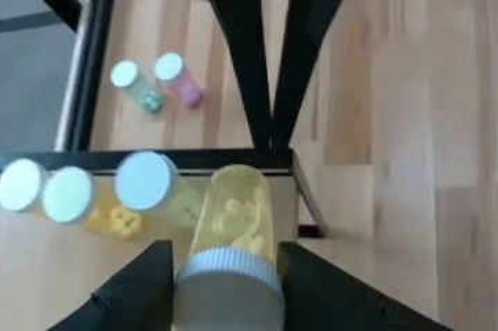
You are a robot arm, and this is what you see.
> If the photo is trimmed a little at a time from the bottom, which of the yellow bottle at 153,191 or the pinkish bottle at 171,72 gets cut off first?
The yellow bottle
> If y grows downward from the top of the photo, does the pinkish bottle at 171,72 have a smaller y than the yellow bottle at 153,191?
Yes
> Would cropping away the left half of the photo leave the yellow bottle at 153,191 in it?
No
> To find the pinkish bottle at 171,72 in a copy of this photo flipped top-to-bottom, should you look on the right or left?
Left
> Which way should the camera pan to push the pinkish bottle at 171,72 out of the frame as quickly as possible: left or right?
Right
